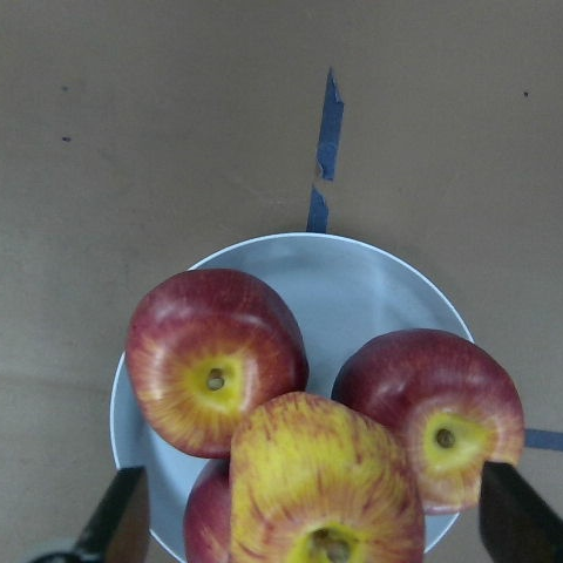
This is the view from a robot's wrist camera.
Prompt: How far to the side of the end effector does the plate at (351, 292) lie? Measure in centimeters. Digits only. Use signs: + is right.
Response: +2.6

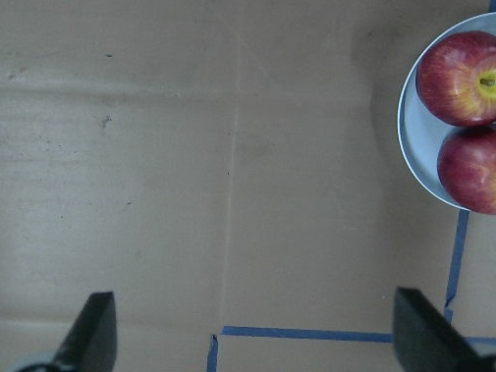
Prompt: How far to the side of the end effector does the plate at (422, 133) lie? Measure in centimeters. Digits only. Use signs: + is right.
Response: +17.4

